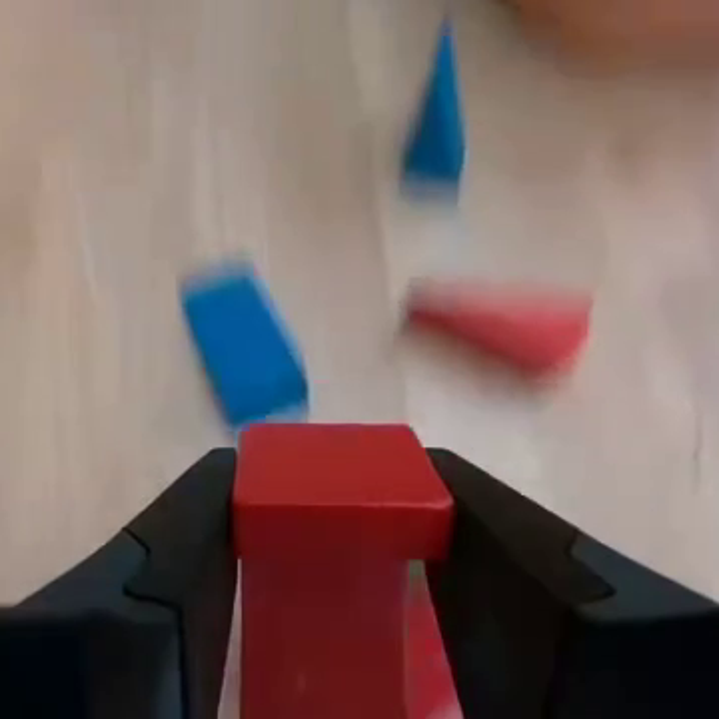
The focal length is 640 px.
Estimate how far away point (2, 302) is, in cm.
24.4
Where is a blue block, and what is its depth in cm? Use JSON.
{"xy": [254, 370], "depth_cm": 21.7}
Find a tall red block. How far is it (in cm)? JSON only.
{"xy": [342, 500], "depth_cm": 8.8}
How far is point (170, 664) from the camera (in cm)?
5.9
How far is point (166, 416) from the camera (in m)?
0.23
